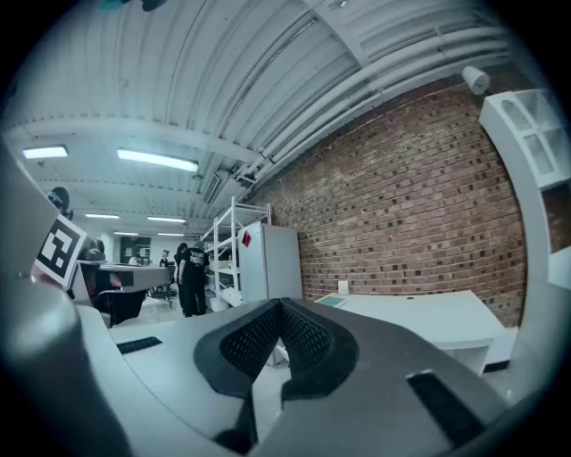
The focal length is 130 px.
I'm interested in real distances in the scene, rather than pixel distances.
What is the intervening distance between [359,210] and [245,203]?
2.36m

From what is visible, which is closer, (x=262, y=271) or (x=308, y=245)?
(x=262, y=271)

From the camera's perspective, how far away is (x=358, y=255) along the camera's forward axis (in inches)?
44.34

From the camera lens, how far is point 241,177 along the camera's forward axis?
82.66 inches

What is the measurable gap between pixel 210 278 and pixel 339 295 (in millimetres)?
2316

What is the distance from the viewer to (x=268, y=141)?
181.9 cm

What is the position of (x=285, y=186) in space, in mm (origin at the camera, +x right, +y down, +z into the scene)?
(21, -682, 1931)

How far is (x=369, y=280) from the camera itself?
1025 millimetres

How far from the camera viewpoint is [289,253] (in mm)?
1465

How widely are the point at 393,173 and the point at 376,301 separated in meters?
1.05

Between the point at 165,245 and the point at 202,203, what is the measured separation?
2604mm

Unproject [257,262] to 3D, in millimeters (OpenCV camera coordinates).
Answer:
(-249, 292, 1251)

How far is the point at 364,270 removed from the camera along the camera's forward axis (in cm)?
107.1

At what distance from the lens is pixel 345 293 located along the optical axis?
111.0cm

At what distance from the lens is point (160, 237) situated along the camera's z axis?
394.1 cm

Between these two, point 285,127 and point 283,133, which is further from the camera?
point 285,127

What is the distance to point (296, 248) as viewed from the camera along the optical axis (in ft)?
5.09

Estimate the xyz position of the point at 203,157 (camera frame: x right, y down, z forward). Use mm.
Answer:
(-1276, -1198, 1816)

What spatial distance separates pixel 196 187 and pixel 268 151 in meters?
2.20

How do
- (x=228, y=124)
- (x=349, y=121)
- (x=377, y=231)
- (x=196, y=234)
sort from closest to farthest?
(x=377, y=231), (x=349, y=121), (x=228, y=124), (x=196, y=234)

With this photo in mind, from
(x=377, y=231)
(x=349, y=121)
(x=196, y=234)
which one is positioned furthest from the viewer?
(x=196, y=234)

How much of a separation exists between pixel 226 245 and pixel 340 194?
5.602 ft

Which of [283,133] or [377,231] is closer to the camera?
[377,231]
